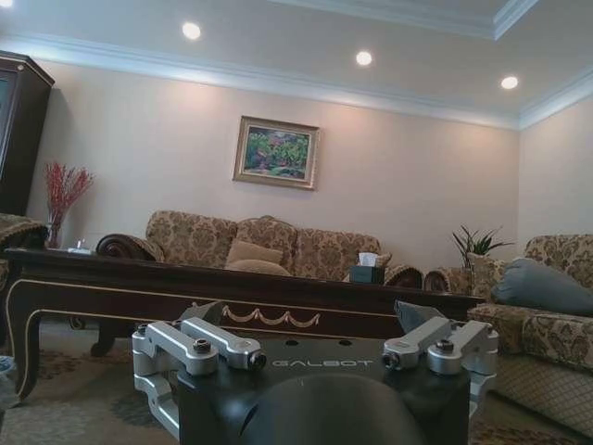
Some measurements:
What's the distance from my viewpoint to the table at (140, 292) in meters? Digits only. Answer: 1.26
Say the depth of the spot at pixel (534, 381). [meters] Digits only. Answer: 1.57
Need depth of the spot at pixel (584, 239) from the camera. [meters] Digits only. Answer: 2.12
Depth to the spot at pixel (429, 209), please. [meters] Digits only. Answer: 3.71
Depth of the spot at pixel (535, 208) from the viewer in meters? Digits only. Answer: 3.61
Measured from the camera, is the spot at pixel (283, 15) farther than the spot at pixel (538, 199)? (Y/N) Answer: N
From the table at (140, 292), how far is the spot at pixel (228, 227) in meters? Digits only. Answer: 1.96
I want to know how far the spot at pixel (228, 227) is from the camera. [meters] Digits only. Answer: 3.20
